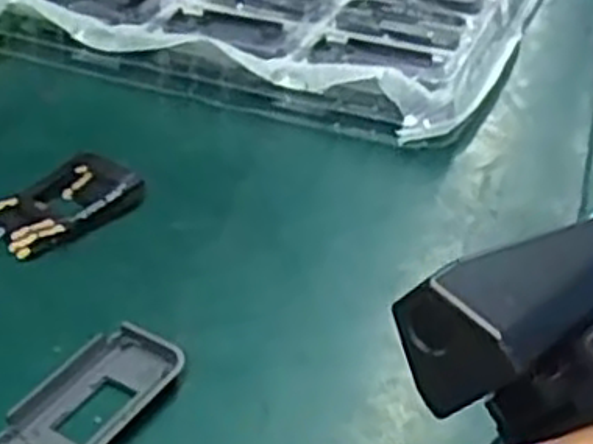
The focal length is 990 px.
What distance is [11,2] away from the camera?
0.593 meters

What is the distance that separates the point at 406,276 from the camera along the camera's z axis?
1.447ft

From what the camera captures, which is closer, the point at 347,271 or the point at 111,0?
the point at 347,271

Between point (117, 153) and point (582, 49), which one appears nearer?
point (117, 153)

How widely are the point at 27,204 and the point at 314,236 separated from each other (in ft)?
0.444

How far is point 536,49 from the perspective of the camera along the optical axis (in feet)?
2.043

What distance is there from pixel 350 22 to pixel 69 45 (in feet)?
0.551

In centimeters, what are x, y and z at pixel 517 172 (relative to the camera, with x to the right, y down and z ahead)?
(11.3, -2.6, 50.7)

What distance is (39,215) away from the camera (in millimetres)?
458

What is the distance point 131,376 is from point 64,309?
0.176 ft

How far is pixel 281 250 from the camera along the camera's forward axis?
0.459 metres

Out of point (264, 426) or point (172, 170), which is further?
point (172, 170)

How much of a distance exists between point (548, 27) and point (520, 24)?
0.076 ft

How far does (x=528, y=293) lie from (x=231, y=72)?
0.345 meters

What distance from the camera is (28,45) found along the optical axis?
0.595 metres

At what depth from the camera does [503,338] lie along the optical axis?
216mm

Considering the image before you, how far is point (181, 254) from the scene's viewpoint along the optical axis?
0.452 metres

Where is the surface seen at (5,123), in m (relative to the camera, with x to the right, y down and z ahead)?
(-0.156, -0.053, 0.526)

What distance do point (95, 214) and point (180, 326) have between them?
80 millimetres

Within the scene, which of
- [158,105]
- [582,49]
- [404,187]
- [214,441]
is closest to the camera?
[214,441]

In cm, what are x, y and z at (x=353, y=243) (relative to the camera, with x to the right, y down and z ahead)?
(2.6, 1.0, 46.2)

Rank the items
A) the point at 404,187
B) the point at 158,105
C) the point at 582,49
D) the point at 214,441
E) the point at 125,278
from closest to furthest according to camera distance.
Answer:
1. the point at 214,441
2. the point at 125,278
3. the point at 404,187
4. the point at 158,105
5. the point at 582,49

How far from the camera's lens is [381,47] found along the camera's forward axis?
561 mm
